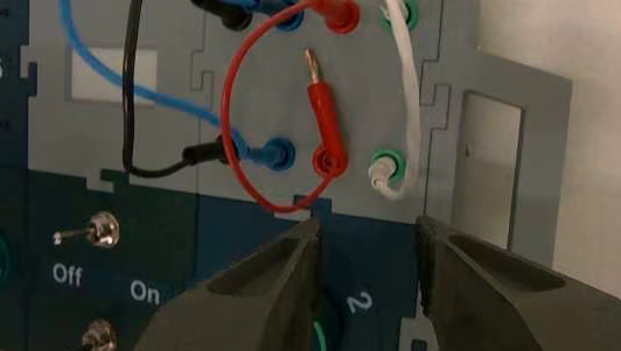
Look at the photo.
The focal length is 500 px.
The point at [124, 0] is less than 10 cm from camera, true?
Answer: No
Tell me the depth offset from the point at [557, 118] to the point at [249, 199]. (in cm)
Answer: 4.6
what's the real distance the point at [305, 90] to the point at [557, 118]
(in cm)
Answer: 9.5
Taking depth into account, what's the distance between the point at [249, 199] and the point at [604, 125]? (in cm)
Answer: 17.6
